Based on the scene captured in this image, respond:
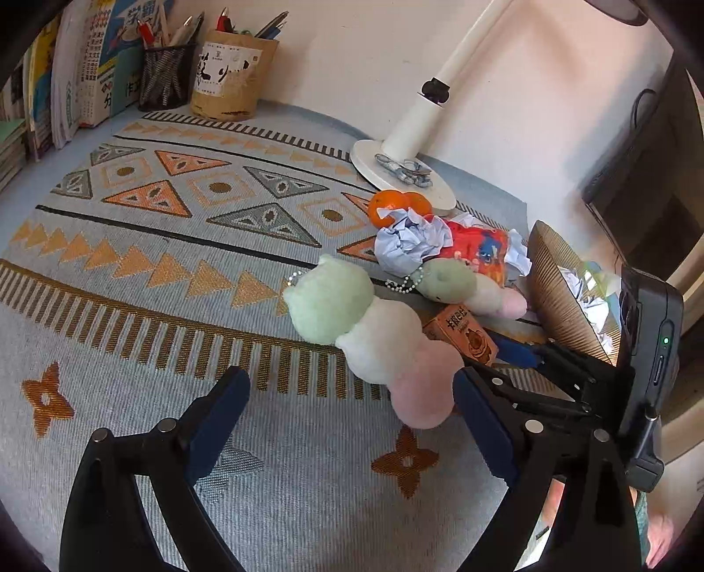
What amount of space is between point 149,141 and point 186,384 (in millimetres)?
261

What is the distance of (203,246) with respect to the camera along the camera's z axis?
0.158m

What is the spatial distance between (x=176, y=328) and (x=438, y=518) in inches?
7.23

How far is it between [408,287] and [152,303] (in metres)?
0.179

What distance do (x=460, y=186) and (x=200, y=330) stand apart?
1.511 ft

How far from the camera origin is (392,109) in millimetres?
346

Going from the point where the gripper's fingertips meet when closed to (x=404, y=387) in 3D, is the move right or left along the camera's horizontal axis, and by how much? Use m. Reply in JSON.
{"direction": "right", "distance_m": 0.029}

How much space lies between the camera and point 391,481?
0.119 meters

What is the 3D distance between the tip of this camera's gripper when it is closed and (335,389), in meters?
0.022

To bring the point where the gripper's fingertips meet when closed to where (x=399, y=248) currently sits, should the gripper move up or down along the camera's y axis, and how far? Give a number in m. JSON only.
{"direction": "up", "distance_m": 0.068}

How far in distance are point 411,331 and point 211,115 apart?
33.8cm

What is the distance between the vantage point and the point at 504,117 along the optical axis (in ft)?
1.103

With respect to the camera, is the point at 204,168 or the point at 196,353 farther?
the point at 204,168

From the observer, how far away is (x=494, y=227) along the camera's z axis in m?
0.408

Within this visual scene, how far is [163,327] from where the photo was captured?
11.9 cm

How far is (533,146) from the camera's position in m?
0.371

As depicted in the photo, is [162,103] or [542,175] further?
[542,175]

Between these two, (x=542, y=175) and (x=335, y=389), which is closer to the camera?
(x=335, y=389)

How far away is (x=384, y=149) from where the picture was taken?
13.31 inches

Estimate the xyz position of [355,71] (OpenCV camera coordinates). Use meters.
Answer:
(0.010, -0.324, 0.296)

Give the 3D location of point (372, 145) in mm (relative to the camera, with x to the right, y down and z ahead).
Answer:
(32, -206, 336)

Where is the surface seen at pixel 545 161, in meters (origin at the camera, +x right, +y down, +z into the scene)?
(0.398, -0.269, 0.391)

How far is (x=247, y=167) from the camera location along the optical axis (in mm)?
226

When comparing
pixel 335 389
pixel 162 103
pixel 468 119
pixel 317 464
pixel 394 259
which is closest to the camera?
pixel 317 464

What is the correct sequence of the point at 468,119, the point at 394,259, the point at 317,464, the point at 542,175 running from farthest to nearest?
the point at 542,175 → the point at 468,119 → the point at 394,259 → the point at 317,464

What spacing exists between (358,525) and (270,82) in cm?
49.0

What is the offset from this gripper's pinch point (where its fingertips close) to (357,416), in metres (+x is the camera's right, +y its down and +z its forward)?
(0.005, 0.032, 0.006)
